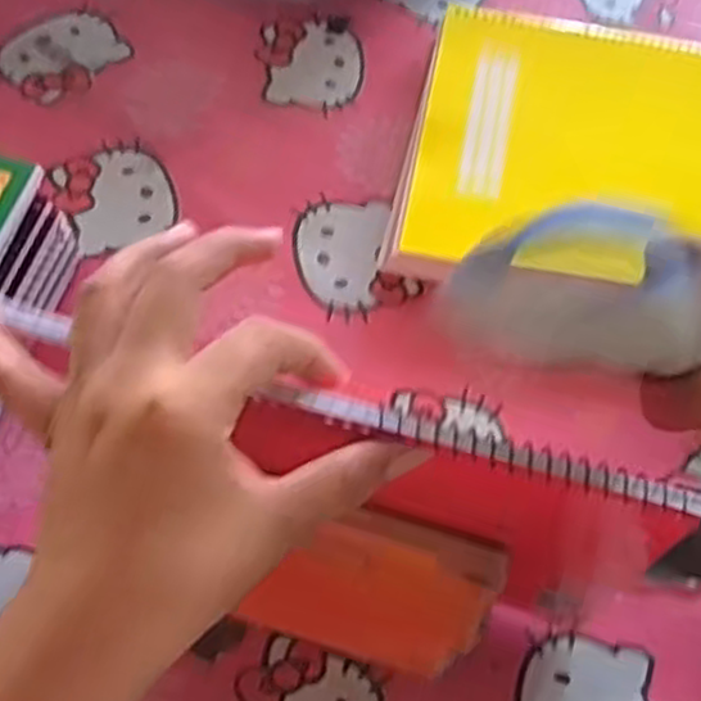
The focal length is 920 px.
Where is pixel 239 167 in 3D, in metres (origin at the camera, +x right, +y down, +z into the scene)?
(-0.072, -0.121, 0.608)

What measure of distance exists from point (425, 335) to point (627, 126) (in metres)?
0.190

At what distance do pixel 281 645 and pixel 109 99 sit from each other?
1.238 feet

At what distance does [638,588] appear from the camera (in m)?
0.489

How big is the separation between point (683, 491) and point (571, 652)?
0.111m

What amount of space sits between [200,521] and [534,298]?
130 mm

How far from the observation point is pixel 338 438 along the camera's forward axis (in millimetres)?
312

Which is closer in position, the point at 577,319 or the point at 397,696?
the point at 577,319

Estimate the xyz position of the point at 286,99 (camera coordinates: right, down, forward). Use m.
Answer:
(-0.043, -0.173, 0.632)

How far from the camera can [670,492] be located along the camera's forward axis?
1.678 feet

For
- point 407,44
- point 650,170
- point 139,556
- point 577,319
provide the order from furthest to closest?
point 407,44, point 650,170, point 577,319, point 139,556

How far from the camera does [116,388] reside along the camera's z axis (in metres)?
0.278

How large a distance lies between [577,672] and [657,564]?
0.242ft

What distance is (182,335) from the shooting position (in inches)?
11.55

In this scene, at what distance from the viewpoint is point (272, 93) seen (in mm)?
634

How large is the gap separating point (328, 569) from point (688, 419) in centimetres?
22.2

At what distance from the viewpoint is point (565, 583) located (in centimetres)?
49.7

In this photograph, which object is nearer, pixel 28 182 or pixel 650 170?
pixel 28 182

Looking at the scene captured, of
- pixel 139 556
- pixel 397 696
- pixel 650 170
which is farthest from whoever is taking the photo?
pixel 650 170

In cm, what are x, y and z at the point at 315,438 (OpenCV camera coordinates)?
(-1.1, 2.8, 30.8)

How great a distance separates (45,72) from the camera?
639 millimetres

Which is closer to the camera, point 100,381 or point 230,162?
point 100,381

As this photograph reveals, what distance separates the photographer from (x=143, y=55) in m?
0.650
